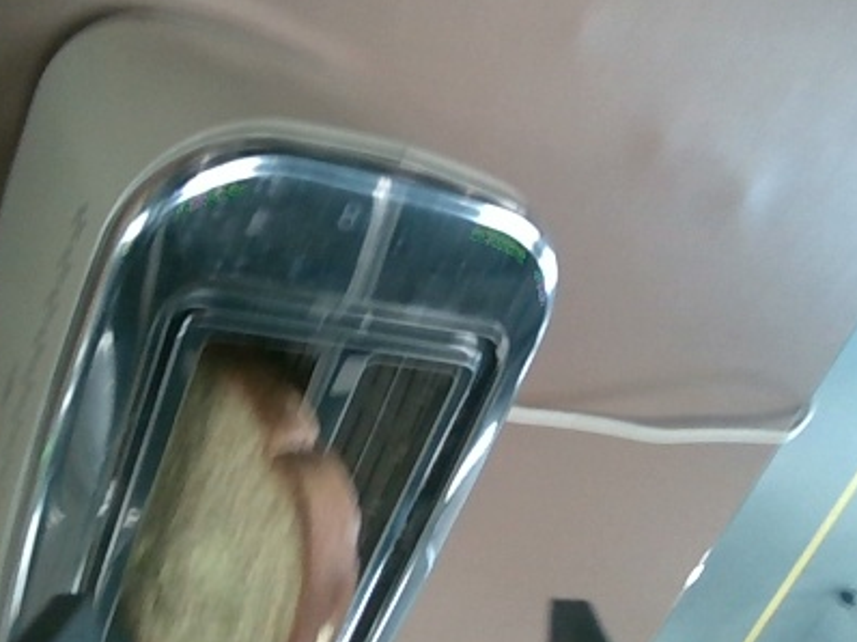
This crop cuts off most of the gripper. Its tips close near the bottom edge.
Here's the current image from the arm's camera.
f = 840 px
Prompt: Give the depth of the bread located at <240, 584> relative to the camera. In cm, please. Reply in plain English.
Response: The camera sees the bread located at <240, 584> at a depth of 23.9 cm.

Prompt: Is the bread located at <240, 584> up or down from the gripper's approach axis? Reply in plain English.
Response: To aim directly at the bread located at <240, 584>, the end effector must shift, in its own frame, down.

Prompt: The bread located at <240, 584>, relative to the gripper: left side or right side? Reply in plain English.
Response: From the hand's current position, the bread located at <240, 584> is to the left.

